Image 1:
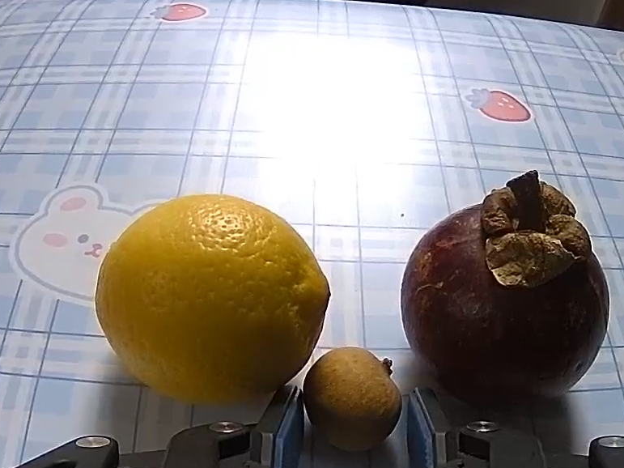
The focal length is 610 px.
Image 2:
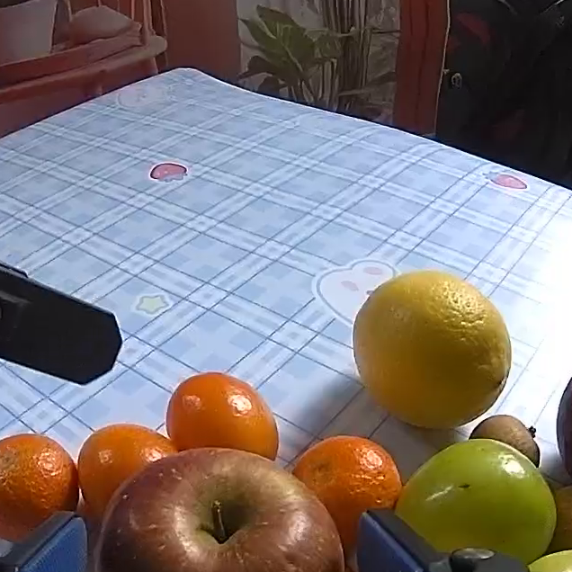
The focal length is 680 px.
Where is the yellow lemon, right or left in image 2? right
